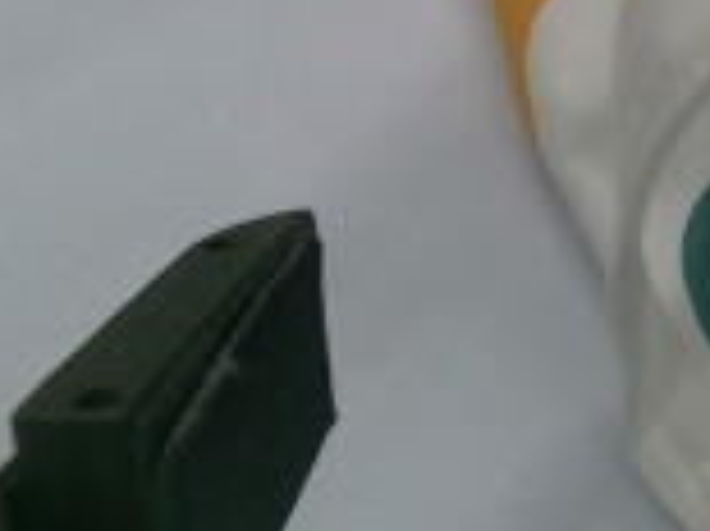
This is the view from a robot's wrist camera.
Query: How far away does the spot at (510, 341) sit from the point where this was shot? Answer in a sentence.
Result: The distance from the camera to the spot at (510, 341) is 23.3 centimetres.
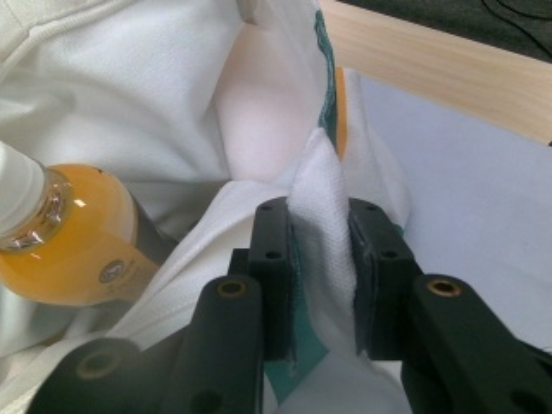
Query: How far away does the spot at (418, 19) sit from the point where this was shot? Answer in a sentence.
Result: The distance from the camera to the spot at (418, 19) is 127.8 centimetres.
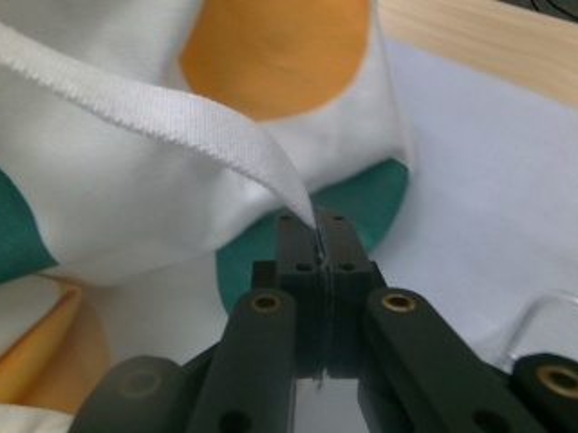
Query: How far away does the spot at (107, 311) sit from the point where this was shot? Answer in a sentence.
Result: The distance from the camera to the spot at (107, 311) is 21.8 centimetres.
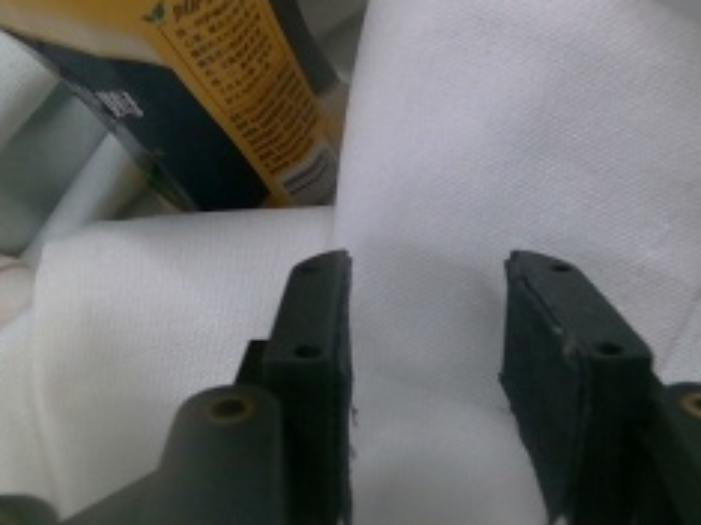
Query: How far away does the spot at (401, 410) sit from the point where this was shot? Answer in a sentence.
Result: The distance from the camera to the spot at (401, 410) is 10.0 centimetres.
